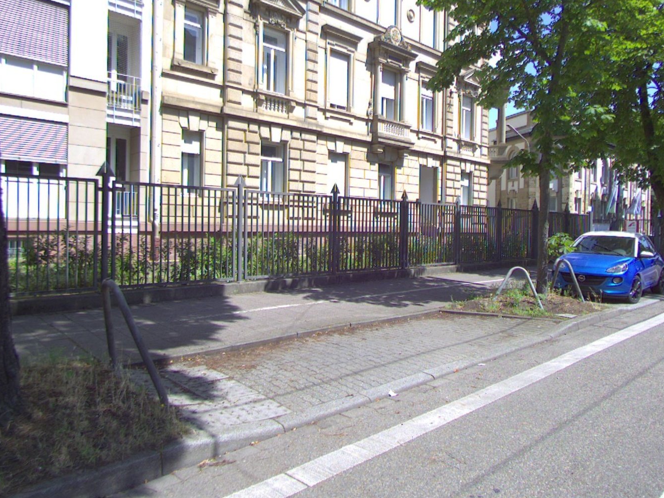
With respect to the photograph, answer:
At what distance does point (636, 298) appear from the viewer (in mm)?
10822

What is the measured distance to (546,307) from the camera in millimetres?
8636

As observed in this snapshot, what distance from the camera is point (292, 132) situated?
17486 millimetres

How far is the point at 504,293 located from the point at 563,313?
1.17 m

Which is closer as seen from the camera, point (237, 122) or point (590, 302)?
point (590, 302)

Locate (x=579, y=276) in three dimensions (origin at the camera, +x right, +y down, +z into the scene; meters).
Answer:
(4.82, 0.51, 9.81)

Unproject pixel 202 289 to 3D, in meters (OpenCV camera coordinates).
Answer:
(-2.33, 0.70, 8.88)

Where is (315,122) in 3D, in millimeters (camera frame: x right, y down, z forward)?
(-609, -4530, 18191)

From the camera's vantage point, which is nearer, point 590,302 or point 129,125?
point 590,302

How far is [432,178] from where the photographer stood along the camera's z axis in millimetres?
24543

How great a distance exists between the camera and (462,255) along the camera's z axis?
1519 centimetres

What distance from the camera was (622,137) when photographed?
18139 mm

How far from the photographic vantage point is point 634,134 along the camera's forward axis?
18.1m

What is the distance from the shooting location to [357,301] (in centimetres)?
894

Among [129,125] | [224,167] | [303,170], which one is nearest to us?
[129,125]

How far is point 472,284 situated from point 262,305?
5.70m

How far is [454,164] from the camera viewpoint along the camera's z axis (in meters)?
24.7

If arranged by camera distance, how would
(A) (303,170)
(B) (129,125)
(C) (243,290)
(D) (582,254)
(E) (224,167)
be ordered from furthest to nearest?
(A) (303,170) > (E) (224,167) > (B) (129,125) > (D) (582,254) > (C) (243,290)

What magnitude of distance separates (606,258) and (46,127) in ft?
44.7

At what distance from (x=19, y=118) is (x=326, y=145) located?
33.9 feet

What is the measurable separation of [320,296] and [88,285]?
13.1 ft

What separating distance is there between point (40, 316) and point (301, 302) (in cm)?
395

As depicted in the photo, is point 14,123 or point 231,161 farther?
point 231,161
